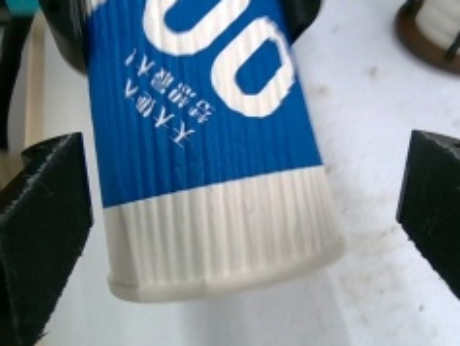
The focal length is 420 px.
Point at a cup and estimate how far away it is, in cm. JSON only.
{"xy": [208, 142], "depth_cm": 10.3}
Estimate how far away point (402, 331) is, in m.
0.220
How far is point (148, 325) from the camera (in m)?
0.220
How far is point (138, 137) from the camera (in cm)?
10.6
